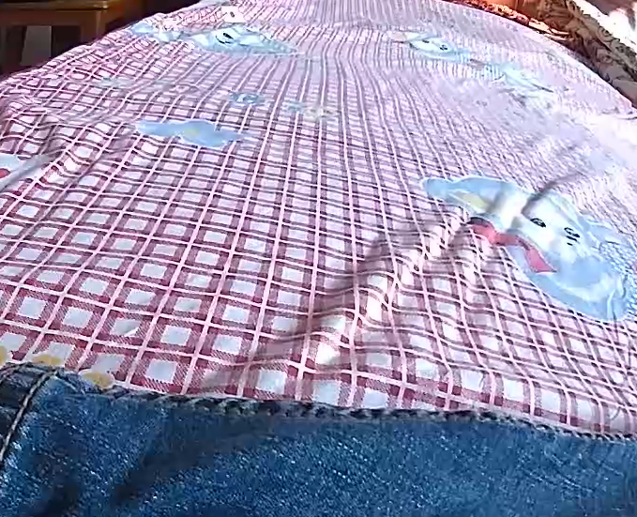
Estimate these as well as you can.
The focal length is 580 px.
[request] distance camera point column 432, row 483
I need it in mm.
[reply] Approximately 118 millimeters
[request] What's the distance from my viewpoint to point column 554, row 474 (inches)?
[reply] Approximately 5.3 inches
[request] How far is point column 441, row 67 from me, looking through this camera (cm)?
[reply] Approximately 72.8 centimeters
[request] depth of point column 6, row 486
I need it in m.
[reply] Approximately 0.087 meters
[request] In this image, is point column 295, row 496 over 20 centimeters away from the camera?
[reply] No
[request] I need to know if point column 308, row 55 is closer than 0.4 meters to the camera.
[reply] No
